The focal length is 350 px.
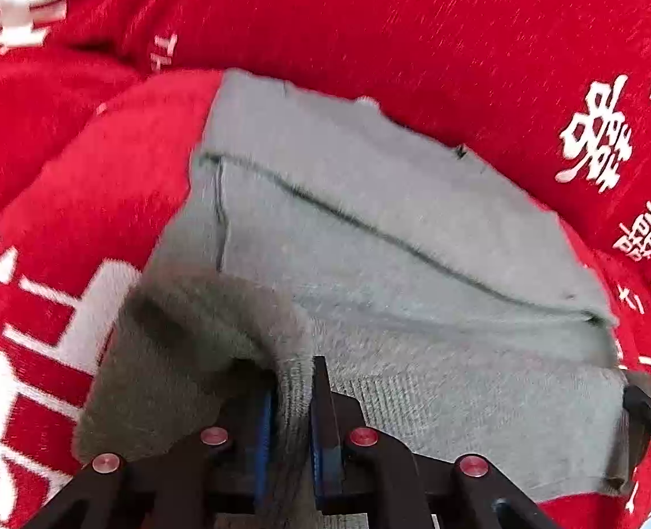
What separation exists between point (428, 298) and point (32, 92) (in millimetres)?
367

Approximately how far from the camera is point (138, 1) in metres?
0.266

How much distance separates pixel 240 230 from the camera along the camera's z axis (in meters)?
0.164

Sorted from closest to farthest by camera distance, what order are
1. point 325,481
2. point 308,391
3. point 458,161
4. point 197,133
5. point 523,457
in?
point 325,481, point 308,391, point 523,457, point 197,133, point 458,161

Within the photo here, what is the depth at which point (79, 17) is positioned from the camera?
0.252m

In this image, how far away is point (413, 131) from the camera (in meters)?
0.397

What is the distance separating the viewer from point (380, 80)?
35.1 cm

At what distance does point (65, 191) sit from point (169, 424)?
0.162 metres

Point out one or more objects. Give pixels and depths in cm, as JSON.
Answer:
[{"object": "red cover", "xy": [348, 1], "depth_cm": 28.4}, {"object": "grey knitted garment", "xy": [405, 252], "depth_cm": 21.0}]

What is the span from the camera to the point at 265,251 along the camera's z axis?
16.5cm

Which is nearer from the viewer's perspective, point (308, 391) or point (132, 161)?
point (308, 391)

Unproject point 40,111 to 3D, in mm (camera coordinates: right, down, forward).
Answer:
(-243, -138, 209)

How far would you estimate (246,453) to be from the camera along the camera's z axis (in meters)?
0.072

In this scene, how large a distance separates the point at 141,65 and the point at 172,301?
37.6cm

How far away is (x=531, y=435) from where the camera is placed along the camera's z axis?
15.3 centimetres

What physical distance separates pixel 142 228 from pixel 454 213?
22.3 cm

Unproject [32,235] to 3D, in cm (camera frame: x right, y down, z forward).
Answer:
(-15.8, -1.8, 14.3)

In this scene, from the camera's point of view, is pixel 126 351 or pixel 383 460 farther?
pixel 126 351
